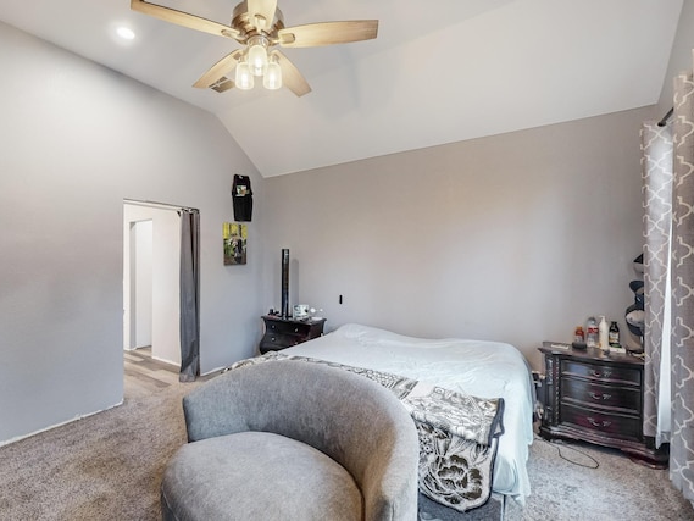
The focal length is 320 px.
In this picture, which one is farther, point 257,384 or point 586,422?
point 586,422

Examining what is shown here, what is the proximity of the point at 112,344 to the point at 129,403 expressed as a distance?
0.63 metres

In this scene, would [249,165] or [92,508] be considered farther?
[249,165]

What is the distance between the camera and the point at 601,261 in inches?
111

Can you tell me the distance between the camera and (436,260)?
3554 mm

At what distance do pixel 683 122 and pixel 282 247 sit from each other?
13.4ft

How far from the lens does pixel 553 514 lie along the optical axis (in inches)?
72.2

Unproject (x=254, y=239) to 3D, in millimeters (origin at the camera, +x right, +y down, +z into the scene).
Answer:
(-1344, -302, 4718)

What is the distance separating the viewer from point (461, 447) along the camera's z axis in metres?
1.58

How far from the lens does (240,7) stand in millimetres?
1665

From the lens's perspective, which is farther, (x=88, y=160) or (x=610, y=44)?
(x=88, y=160)

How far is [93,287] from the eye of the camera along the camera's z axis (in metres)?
3.05

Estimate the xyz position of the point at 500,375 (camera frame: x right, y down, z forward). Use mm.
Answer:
(1086, 809, 2288)

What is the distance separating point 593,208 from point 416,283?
5.79 ft

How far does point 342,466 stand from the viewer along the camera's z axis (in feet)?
4.98

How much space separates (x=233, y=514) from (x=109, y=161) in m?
3.30

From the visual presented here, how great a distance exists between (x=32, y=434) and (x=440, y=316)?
3.78 metres

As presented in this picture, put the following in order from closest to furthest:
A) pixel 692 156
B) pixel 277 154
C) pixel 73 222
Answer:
pixel 692 156, pixel 73 222, pixel 277 154

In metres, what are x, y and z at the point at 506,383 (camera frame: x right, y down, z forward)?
(1.06, 0.82, 2.15)

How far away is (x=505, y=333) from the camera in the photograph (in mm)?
3195

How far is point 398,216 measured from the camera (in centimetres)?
380

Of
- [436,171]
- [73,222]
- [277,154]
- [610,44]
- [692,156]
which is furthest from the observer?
[277,154]

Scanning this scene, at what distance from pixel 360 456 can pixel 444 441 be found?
0.47 m
